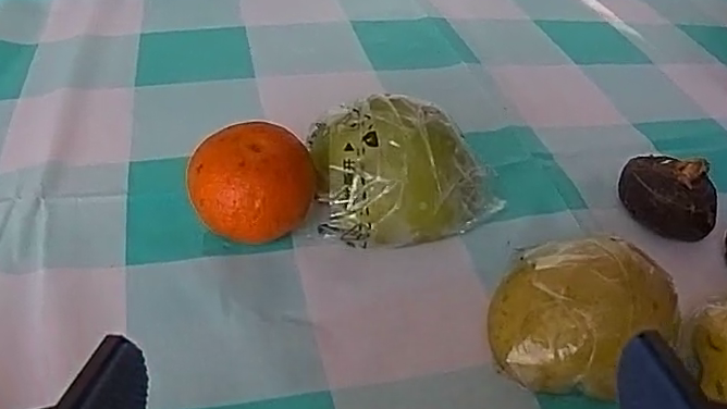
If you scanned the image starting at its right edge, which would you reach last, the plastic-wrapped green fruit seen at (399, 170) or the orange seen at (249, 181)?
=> The orange.
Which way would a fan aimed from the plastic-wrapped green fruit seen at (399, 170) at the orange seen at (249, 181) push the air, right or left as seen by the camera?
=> Left.
